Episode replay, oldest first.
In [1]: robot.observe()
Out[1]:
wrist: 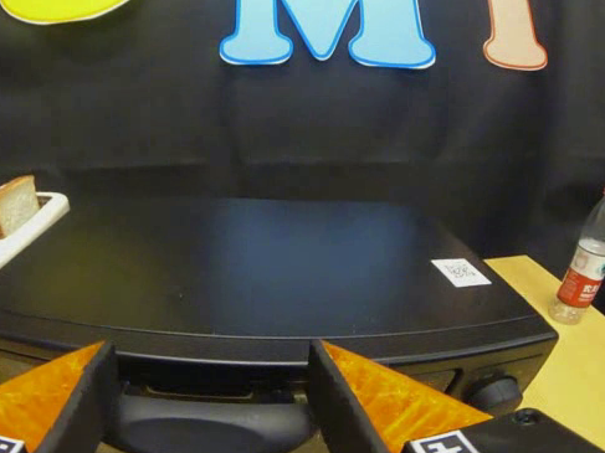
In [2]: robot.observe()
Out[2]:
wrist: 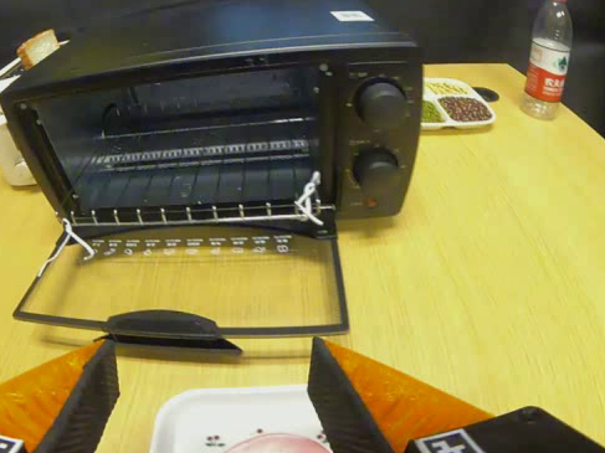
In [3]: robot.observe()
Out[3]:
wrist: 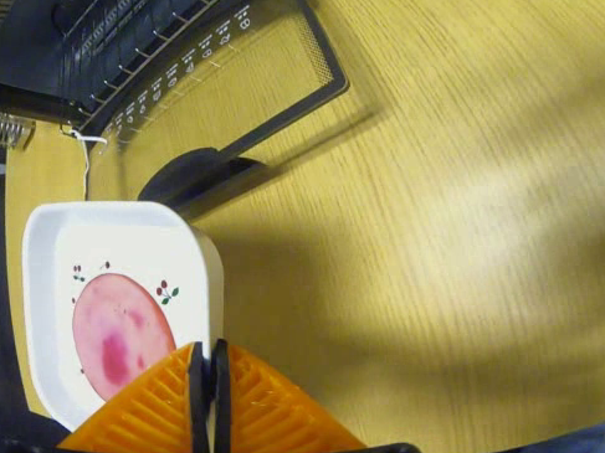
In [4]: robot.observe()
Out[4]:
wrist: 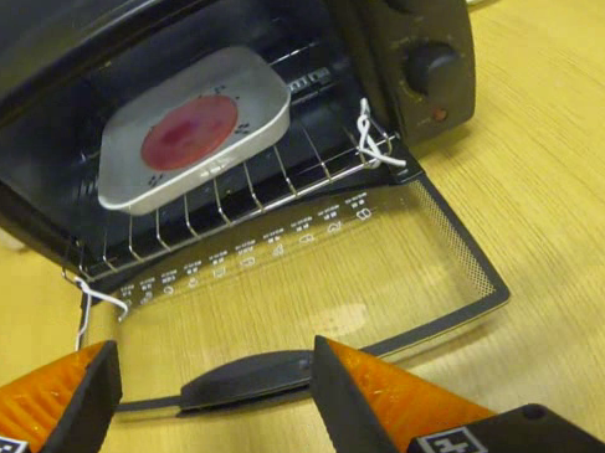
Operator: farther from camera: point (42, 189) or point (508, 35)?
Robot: point (508, 35)
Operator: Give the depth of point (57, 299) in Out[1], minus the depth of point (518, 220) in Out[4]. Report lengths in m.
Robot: -0.044
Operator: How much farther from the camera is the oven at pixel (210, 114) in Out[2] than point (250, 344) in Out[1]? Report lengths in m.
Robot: 0.317
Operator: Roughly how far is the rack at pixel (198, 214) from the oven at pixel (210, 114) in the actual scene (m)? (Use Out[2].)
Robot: 0.208
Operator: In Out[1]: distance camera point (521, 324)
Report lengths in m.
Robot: 0.196
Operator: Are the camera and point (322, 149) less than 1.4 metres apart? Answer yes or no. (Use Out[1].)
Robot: Yes
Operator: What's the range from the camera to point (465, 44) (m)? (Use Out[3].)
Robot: 0.185
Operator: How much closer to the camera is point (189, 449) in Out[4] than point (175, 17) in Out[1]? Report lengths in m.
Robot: 0.302
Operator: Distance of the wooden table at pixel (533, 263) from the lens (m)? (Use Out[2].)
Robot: 0.329
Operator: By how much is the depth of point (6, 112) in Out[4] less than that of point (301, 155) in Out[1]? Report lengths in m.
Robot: 0.459
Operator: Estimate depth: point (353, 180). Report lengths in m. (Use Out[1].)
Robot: 0.651
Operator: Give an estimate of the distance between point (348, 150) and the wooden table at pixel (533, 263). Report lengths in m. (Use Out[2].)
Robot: 0.208
